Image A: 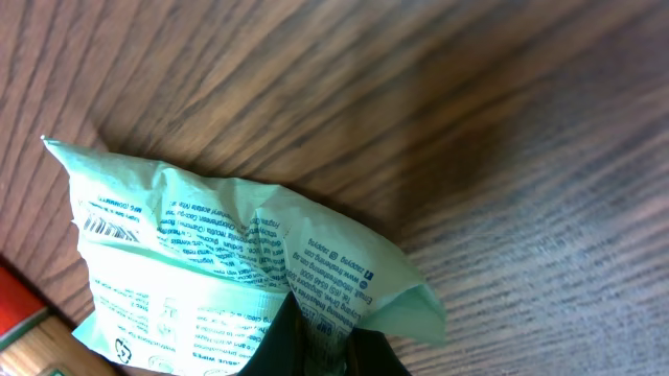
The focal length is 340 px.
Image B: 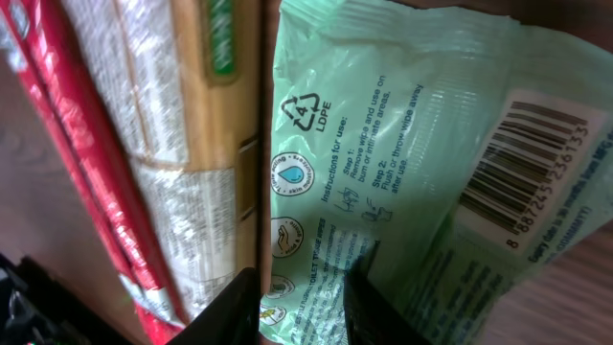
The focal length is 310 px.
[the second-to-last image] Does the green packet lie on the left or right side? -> left
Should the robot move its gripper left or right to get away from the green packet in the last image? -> left
